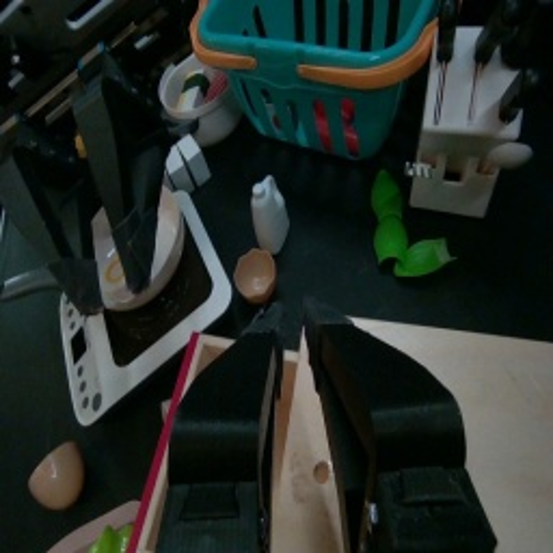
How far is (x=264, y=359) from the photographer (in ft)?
0.314

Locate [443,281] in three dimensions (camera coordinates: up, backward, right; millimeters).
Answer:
(-3, -320, 159)

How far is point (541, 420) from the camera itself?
0.170 meters

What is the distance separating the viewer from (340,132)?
0.373 meters

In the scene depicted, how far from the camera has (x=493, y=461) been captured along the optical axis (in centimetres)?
16.8

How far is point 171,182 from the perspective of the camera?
44.1 cm

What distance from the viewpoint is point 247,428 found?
2.81 inches

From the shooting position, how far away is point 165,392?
338mm

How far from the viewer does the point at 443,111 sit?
272mm

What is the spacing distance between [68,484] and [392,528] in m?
0.326

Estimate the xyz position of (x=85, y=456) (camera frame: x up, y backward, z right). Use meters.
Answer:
(-0.131, -0.327, -0.186)

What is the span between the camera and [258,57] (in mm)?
331

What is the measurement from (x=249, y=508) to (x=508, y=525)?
15.4 cm

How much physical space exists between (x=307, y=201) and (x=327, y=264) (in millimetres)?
75

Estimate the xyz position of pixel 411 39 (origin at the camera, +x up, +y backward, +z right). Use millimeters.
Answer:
(147, -278, 112)

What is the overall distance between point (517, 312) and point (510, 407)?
5.80 inches

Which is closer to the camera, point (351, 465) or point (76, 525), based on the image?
point (351, 465)

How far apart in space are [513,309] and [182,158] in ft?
1.263

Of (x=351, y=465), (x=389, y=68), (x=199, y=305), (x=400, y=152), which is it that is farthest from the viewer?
(x=400, y=152)

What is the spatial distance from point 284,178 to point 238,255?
10.0cm

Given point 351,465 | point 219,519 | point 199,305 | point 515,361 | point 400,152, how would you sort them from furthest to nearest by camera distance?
point 400,152 → point 199,305 → point 515,361 → point 351,465 → point 219,519

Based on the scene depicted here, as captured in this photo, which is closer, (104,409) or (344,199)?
(104,409)

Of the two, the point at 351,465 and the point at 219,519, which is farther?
the point at 351,465
